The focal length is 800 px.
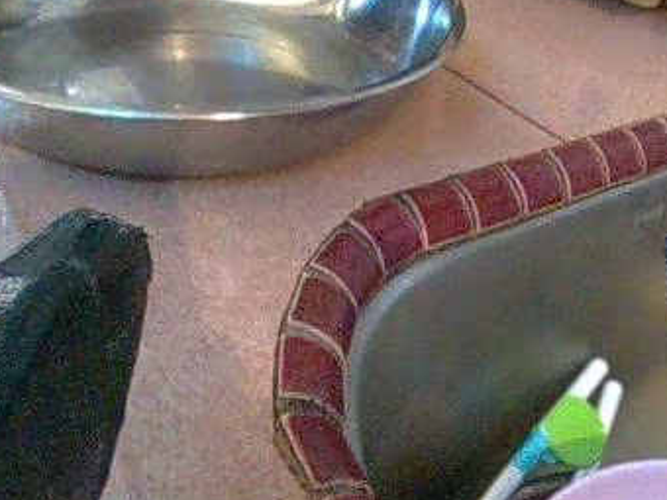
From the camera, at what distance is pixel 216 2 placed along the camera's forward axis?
0.31m

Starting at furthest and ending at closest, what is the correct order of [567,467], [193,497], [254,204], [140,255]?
1. [567,467]
2. [254,204]
3. [193,497]
4. [140,255]

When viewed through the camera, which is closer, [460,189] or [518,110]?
[460,189]

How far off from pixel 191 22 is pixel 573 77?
6.01 inches

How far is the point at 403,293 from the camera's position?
0.21 metres

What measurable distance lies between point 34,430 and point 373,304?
0.14m

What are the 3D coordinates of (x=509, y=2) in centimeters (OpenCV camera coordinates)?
(8.3, -11.7, 36.0)

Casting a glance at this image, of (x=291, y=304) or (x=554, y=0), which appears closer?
(x=291, y=304)

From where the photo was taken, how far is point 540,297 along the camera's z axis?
263 millimetres

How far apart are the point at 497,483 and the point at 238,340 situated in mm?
147

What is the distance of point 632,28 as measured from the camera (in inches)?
13.59

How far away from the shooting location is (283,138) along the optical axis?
0.662 ft

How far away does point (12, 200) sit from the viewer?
0.21 meters

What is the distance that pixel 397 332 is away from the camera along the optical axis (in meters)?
0.21

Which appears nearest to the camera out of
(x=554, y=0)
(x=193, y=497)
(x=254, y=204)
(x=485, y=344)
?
(x=193, y=497)

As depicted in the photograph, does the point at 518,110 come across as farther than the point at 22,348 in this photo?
Yes

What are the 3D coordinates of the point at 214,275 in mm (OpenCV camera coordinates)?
(-28, 6, 190)

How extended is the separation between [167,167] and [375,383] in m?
0.08

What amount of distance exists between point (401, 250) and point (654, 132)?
0.12 m

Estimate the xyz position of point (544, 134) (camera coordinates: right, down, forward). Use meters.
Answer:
(0.072, -0.040, 0.264)

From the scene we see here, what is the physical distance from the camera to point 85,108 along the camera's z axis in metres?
0.18

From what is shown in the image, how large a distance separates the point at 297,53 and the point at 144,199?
0.353 feet

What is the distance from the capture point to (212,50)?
0.29 m
